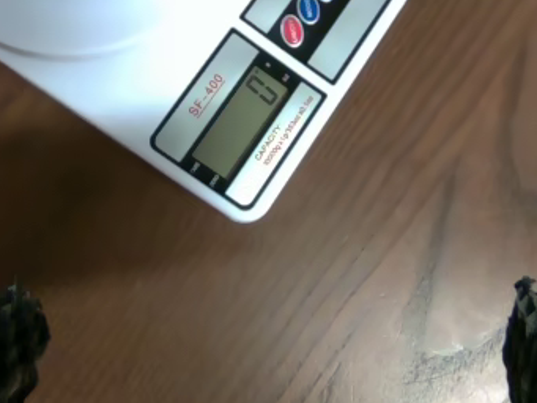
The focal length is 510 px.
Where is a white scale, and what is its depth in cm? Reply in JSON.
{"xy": [203, 52], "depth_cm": 23.8}
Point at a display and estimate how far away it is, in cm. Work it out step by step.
Position in the image: (255, 99)
Opposite edges: (210, 167), (272, 77)
Size in the image = √((272 - 210)² + (167 - 77)²) = 109 px
Real size ≈ 5.1 cm
Distance from the camera = focal length × real size / size in the image = 510 × 5.1 / 109 = 23.9 cm
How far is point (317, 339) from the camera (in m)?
0.240
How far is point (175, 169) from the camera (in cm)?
22.9
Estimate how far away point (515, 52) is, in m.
0.276
